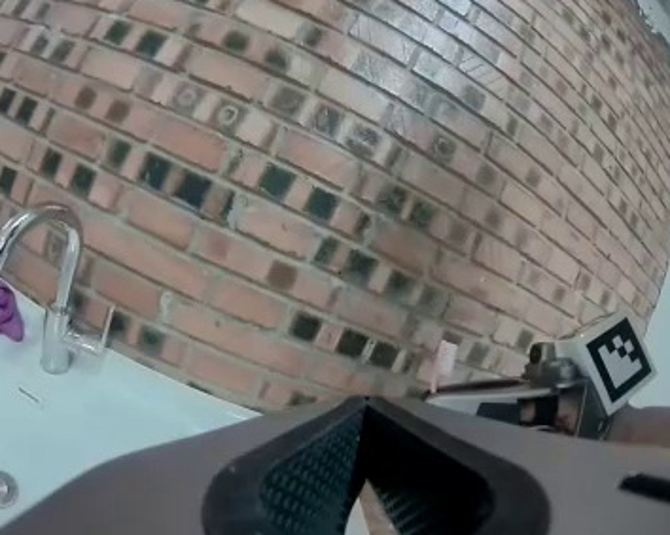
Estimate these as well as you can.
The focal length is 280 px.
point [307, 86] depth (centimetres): 39.5
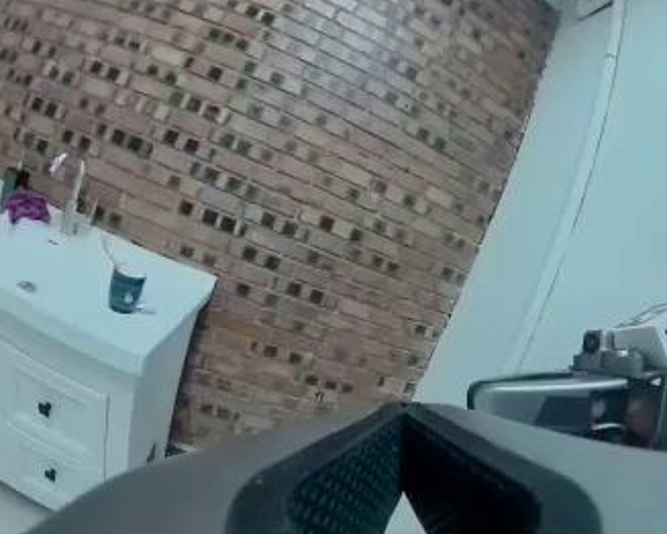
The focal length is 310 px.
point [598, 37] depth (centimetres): 69.8
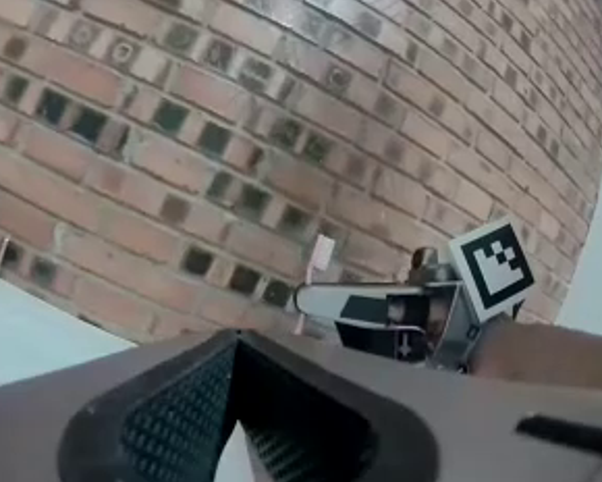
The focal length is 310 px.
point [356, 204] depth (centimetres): 54.0
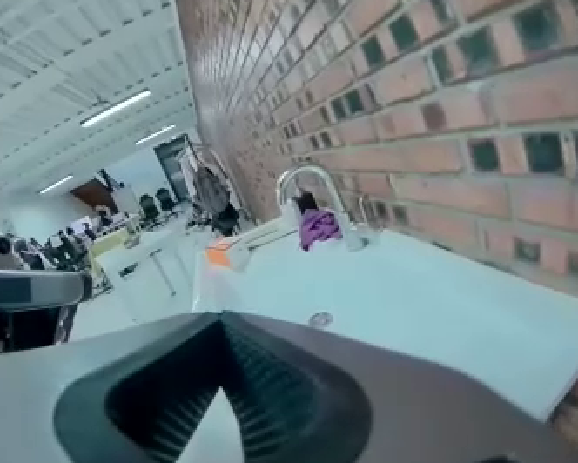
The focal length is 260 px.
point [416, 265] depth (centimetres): 50.4
